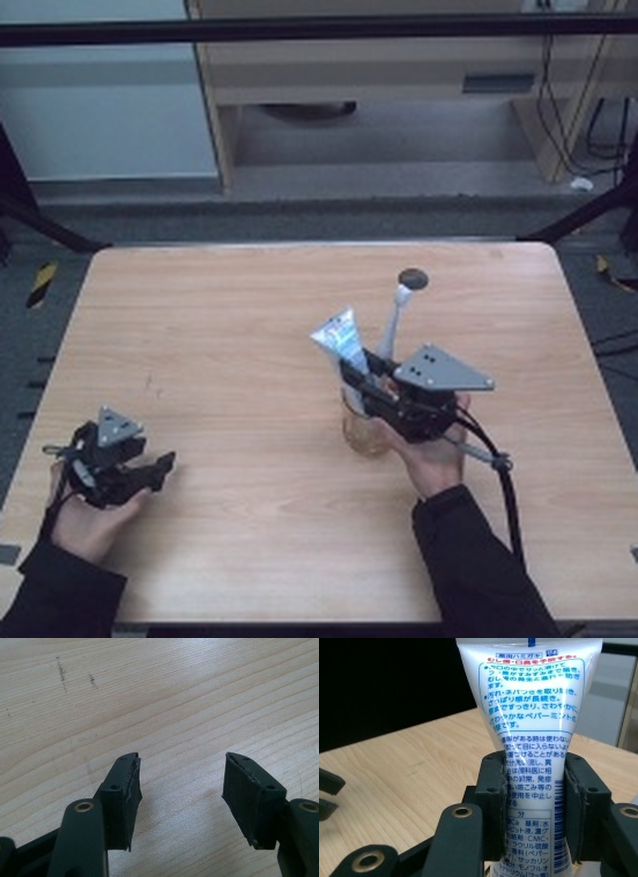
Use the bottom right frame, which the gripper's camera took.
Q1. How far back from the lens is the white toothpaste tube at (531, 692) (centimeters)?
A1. Roughly 9.2 cm

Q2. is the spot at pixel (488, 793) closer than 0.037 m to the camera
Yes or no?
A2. No

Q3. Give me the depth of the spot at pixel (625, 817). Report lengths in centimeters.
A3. Roughly 6.4 cm

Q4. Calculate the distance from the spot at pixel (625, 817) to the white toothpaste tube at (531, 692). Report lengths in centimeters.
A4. Roughly 5.3 cm

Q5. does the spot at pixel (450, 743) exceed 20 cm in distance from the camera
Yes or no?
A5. Yes

